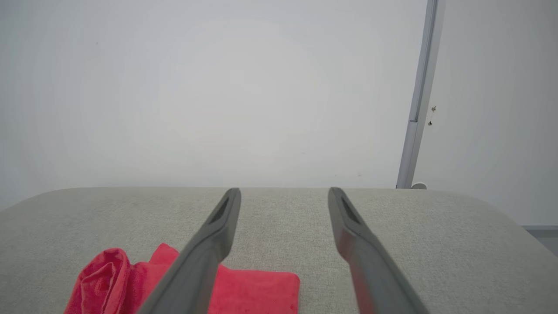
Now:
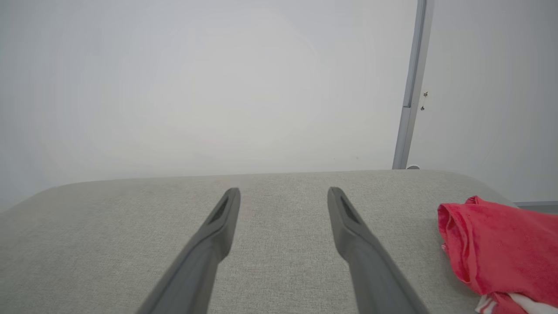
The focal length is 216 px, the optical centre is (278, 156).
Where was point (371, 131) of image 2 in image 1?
[374, 146]
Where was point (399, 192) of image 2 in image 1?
[401, 218]
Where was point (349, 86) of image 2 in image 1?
[351, 98]
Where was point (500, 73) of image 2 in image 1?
[514, 88]
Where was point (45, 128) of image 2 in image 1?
[42, 132]
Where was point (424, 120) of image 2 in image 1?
[431, 136]
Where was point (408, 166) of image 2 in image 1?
[413, 184]
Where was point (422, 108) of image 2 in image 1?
[429, 123]
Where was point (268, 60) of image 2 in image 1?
[266, 69]
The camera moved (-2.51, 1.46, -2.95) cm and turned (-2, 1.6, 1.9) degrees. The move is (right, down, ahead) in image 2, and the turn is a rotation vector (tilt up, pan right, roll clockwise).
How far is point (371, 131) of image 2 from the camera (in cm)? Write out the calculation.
Match in image 1: (374, 146)
Lens distortion: small
Corrected for the turn = (374, 146) rotated by (2, -1.6, -1.9) degrees = (367, 136)
Shift in y = 136 - 131 = 5 px, too small to triangulate
Depth by eye ≈ 60.6 cm
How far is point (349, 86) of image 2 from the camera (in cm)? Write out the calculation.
Match in image 1: (351, 98)
Lens distortion: small
Corrected for the turn = (351, 98) rotated by (2, -1.6, -1.9) degrees = (343, 88)
Shift in x = 343 - 349 = -6 px, too small to triangulate
Depth by eye ≈ 55.5 cm
